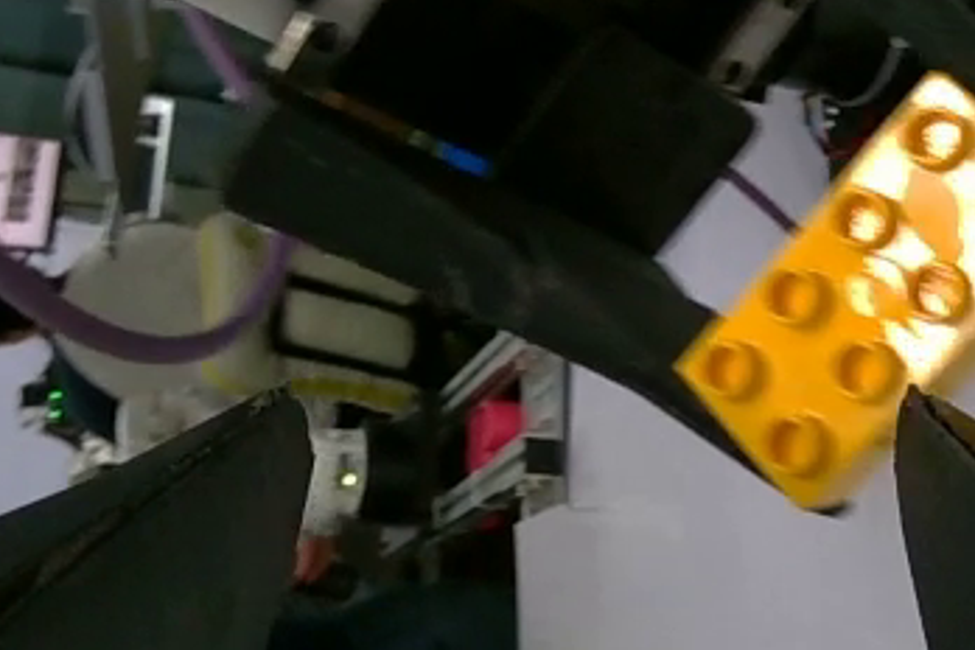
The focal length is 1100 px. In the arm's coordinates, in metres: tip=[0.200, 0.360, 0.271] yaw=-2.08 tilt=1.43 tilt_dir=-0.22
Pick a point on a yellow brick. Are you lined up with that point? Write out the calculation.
Yellow brick: at (951, 231)
Spot straight below the gripper: (835, 439)
Error right in the image ~ 0.021 m
Error up in the image ~ 0.028 m
Image right, in the arm's axes = (cos(yaw), sin(yaw)) = (cos(-2.08), sin(-2.08)) = (-0.487, -0.873)
Image up, in the arm's axes = (-sin(yaw), cos(yaw)) = (0.873, -0.487)
Move = error right * image right + error up * image up = 0.021 * (-0.487, -0.873) + 0.028 * (0.873, -0.487) = (0.014, -0.032) m
Goal = tip + move = (0.200, 0.360) + (0.014, -0.032) = (0.214, 0.328) m
Distance to move = sqrt(0.014**2 + (-0.032)**2) = 0.035 m
Lined up (within 0.02 m)? 0.035 >= 0.02, so no
